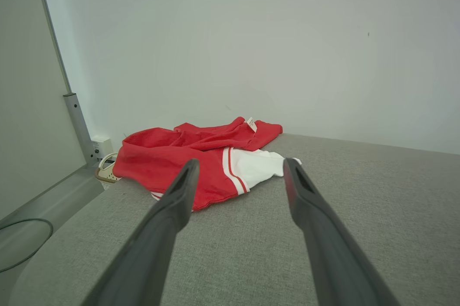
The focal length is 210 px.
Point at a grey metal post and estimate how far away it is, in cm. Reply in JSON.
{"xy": [71, 100], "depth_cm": 74.8}
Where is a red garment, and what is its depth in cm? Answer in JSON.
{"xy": [158, 149], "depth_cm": 31.1}
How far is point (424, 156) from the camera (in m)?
0.397
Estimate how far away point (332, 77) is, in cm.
57.4
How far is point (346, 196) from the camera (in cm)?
27.9
